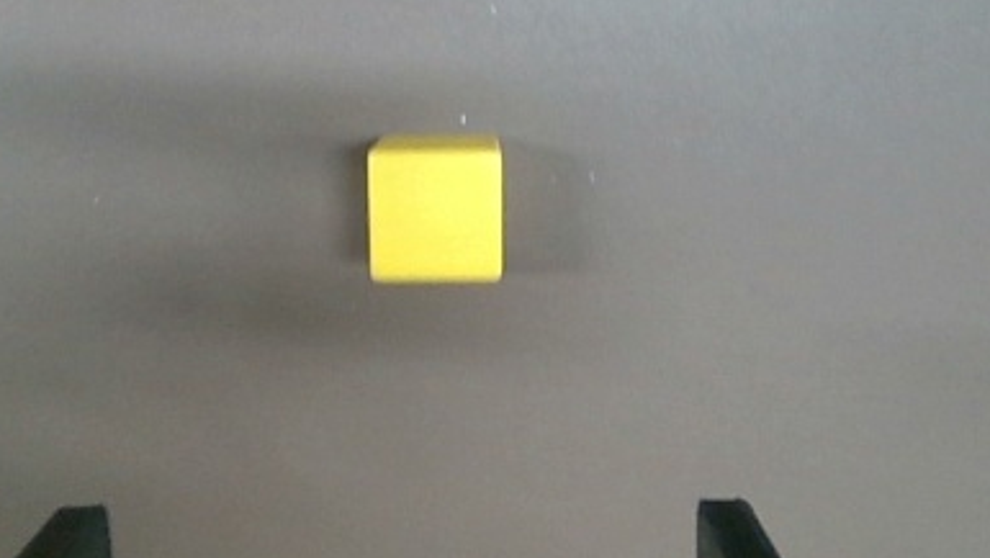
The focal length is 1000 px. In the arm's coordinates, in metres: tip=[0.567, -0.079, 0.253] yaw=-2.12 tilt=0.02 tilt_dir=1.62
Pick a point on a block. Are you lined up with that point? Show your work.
Block: at (433, 183)
Going straight down, the gripper lands at: (447, 247)
Error right in the picture ≈ -0.005 m
Error up in the picture ≈ 0.024 m
Picture right, in the arm's axes = (cos(yaw), sin(yaw)) = (cos(-2.12), sin(-2.12)) = (-0.522, -0.853)
Picture up, in the arm's axes = (-sin(yaw), cos(yaw)) = (0.853, -0.522)
Move = error right * picture right + error up * picture up = -0.005 * (-0.522, -0.853) + 0.024 * (0.853, -0.522) = (0.023, -0.008) m
Goal = tip + move = (0.567, -0.079) + (0.023, -0.008) = (0.590, -0.087) m
Length of the move = sqrt(0.023^2 + (-0.008)^2) = 0.024 m
Lined up (within 0.02 m)? 0.024 >= 0.02, so no
